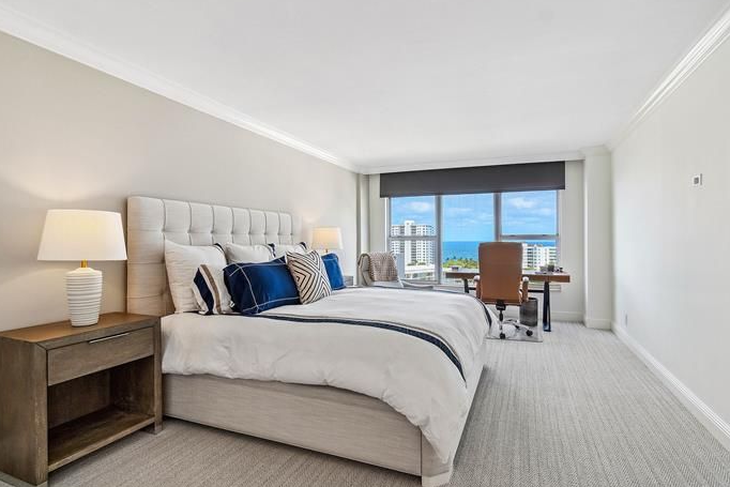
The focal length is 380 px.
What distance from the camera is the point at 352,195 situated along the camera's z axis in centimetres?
612

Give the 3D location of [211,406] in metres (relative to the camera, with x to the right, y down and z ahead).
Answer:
(-0.92, 0.98, 2.36)

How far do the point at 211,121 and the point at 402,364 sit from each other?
2782 millimetres

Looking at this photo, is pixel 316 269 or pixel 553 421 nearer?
pixel 553 421

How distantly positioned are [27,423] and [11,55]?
191 centimetres

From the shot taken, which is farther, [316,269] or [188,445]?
[316,269]

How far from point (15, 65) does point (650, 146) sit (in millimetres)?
4574

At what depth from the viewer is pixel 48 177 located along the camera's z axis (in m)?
2.36

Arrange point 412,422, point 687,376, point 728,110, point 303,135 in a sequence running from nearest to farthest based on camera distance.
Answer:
1. point 412,422
2. point 728,110
3. point 687,376
4. point 303,135

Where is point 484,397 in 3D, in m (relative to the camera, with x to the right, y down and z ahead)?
(0.88, 1.13, 2.73)

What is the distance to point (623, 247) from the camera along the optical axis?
164 inches

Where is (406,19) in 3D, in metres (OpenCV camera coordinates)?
(0.23, -1.22, 2.12)

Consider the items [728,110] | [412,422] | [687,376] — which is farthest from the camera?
[687,376]

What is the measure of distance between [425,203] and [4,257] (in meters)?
5.20

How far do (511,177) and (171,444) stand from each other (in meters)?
5.10

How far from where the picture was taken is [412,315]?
229 centimetres

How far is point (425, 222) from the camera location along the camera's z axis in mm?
6376

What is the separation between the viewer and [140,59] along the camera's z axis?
266cm

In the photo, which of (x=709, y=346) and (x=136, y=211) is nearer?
(x=709, y=346)

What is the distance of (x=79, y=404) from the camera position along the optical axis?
2.42m

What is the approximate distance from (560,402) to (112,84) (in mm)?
3766

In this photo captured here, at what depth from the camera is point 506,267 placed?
4342 millimetres

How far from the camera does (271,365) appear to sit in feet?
6.94
